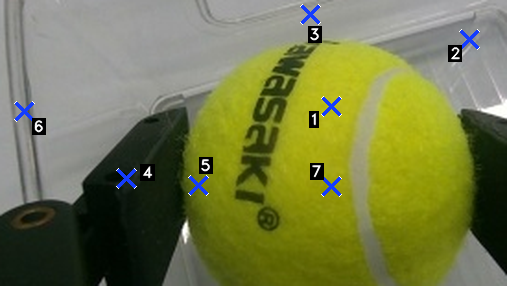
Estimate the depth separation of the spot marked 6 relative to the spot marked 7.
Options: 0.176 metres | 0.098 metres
0.098 metres
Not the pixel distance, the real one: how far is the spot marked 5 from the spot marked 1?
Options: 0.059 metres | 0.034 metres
0.034 metres
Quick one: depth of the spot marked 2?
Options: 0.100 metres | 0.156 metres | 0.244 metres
0.156 metres
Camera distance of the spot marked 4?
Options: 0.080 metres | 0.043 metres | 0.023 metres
0.080 metres
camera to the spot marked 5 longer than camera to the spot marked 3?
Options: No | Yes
No
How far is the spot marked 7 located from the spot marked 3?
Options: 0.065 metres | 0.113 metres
0.113 metres
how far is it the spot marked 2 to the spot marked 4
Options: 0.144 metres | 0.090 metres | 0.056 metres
0.144 metres
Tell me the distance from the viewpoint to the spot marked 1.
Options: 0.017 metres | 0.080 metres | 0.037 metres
0.080 metres
